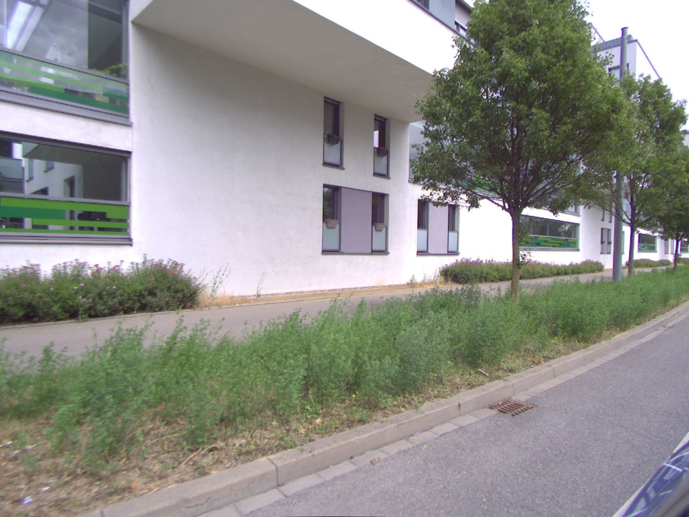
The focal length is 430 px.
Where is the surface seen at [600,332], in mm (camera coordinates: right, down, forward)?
(4316, 1197, 7321)

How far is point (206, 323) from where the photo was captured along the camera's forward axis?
8118mm

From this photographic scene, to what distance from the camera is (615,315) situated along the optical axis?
7745mm

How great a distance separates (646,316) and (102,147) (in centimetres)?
1231

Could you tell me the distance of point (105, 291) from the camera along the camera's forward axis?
26.4 feet

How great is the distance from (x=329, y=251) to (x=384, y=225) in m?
2.86

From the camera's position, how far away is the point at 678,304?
11.9 m

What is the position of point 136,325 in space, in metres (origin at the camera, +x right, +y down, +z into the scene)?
(-3.81, 1.18, 7.75)

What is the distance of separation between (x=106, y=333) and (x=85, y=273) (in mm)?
2877

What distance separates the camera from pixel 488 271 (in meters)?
19.8

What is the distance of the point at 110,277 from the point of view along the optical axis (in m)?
8.34

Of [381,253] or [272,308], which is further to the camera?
[381,253]

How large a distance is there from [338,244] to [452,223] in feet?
27.1

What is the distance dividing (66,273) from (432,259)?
14.4 m

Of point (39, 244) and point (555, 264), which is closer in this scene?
point (39, 244)

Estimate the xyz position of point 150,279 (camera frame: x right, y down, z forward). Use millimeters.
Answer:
(-4024, 420, 8784)

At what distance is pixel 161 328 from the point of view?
7.55m

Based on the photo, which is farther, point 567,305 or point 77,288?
point 77,288

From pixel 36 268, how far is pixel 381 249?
1116 cm

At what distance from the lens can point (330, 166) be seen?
14387 mm

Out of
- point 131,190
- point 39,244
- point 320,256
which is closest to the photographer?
point 39,244

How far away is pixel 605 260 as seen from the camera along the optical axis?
38.9 meters

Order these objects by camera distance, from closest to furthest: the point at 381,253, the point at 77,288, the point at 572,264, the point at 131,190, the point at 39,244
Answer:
the point at 77,288 < the point at 39,244 < the point at 131,190 < the point at 381,253 < the point at 572,264
